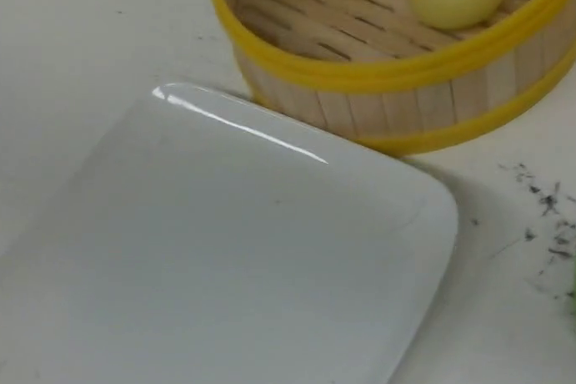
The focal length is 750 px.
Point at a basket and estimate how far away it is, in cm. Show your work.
Pixel: (409, 88)
Endpoints: (236, 60), (574, 60)
Size in pixels = 574 - 236 = 338 px
True size ≈ 19.3 cm
Distance = focal length · true size / size in pixels = 750 · 19.3 / 338 = 42.8 cm
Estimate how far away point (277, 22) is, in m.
0.482
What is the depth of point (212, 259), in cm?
42.7
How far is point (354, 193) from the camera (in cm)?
41.9
